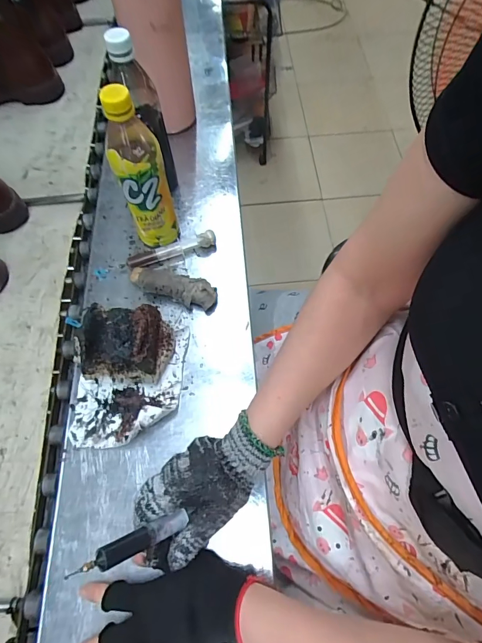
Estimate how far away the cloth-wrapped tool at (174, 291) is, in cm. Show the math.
Edge pixels: (130, 272), (217, 300)
True size parallel to the image plane ~ 12.6 cm
Size in the image = sqrt((217 - 130)**2 + (300 - 272)**2) = 91 px
Focal length ~ 360 px
Depth = focal length * true size / size in the image = 360 * 12.6 / 91 = 49.8 cm
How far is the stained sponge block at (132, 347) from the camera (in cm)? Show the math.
Edge pixels: (78, 342), (175, 342)
True size parallel to the image plane ~ 11.4 cm
Size in the image = 175 - 78 = 97 px
Depth = focal length * true size / size in the image = 360 * 11.4 / 97 = 42.3 cm
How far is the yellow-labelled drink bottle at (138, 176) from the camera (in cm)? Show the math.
Edge pixels: (105, 85), (171, 244)
True size parallel to the image plane ~ 21.8 cm
Size in the image = sqrt((171 - 105)**2 + (244 - 85)**2) = 172 px
Depth = focal length * true size / size in the image = 360 * 21.8 / 172 = 45.6 cm
